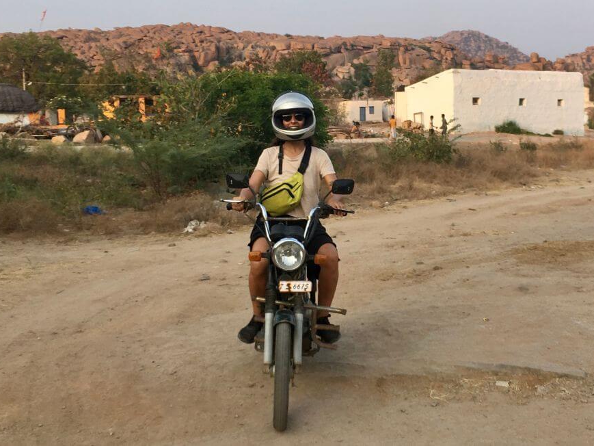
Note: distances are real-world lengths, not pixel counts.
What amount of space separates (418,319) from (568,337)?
112cm

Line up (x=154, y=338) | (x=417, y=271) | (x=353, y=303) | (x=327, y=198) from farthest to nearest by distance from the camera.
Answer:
(x=417, y=271), (x=353, y=303), (x=154, y=338), (x=327, y=198)

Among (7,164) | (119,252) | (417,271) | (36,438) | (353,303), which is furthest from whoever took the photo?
(7,164)

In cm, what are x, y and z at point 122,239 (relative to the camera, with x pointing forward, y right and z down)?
(983, -245, 23)

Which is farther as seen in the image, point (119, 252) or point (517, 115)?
point (517, 115)

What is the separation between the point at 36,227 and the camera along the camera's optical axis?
9.77 m

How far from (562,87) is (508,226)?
1476 inches

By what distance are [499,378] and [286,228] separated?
1.57 m

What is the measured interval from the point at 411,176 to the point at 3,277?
1021 cm

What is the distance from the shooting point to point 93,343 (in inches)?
201

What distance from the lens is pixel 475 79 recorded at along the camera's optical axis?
41955 mm

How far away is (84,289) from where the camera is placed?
6885 millimetres

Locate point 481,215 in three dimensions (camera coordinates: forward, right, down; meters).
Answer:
(11.60, 3.04, -0.12)

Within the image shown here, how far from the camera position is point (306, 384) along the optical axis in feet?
13.9

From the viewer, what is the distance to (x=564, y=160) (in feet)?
67.3

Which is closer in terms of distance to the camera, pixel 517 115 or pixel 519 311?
pixel 519 311

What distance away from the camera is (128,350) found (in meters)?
4.91

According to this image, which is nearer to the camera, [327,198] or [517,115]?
[327,198]

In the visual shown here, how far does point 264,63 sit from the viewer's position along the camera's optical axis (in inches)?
2057

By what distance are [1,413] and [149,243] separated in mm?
5771

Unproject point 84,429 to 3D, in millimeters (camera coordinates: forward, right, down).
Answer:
(3661, -1113, 1079)

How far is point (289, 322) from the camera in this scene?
3672 mm

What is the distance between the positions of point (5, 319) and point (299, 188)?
3.06 meters
